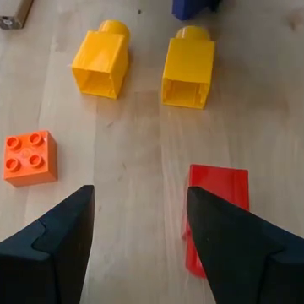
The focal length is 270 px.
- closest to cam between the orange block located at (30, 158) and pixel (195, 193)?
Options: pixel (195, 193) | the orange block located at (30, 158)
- pixel (195, 193)
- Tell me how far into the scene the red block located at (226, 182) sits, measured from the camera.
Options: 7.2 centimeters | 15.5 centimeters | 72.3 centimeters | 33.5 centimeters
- 15.5 centimeters
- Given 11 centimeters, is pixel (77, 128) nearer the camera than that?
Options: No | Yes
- No
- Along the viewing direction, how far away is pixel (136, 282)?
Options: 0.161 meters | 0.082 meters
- 0.161 meters
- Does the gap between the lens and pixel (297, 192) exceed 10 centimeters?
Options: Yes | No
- Yes
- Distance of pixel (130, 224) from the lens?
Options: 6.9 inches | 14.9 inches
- 6.9 inches
